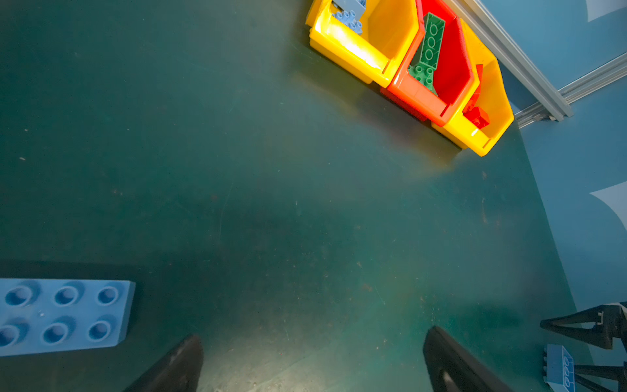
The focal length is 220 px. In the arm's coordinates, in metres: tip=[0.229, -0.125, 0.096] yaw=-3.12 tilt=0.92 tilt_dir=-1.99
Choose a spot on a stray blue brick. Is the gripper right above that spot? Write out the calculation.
Stray blue brick: at (57, 315)
Going straight down, the gripper lands at: (249, 322)
Offset right in the picture ≈ -0.102 m
Offset up in the picture ≈ 0.009 m
Picture right, in the arm's axes = (cos(yaw), sin(yaw)) = (cos(-3.12), sin(-3.12)) = (-1.000, -0.022)
Picture up, in the arm's axes = (-sin(yaw), cos(yaw)) = (0.022, -1.000)
Move = offset right × picture right + offset up × picture up = -0.102 × (-1.000, -0.022) + 0.009 × (0.022, -1.000) = (0.102, -0.007) m
Target = tip + move = (0.229, -0.125) + (0.102, -0.007) = (0.331, -0.132) m
Distance to move = √(0.102² + (-0.007)²) = 0.102 m
Lined up (within 0.02 m)? 0.102 ≥ 0.02, so no
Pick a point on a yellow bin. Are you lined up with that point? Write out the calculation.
Yellow bin: at (371, 53)
Going straight down, the gripper lands at: (249, 322)
Offset right in the picture ≈ 0.113 m
Offset up in the picture ≈ 0.282 m
Picture right, in the arm's axes = (cos(yaw), sin(yaw)) = (cos(-3.12), sin(-3.12)) = (-1.000, -0.022)
Picture up, in the arm's axes = (-sin(yaw), cos(yaw)) = (0.022, -1.000)
Move = offset right × picture right + offset up × picture up = 0.113 × (-1.000, -0.022) + 0.282 × (0.022, -1.000) = (-0.107, -0.284) m
Target = tip + move = (0.229, -0.125) + (-0.107, -0.284) = (0.122, -0.409) m
Distance to move = √((-0.107)² + (-0.284)²) = 0.303 m
Lined up (within 0.02 m)? 0.303 ≥ 0.02, so no
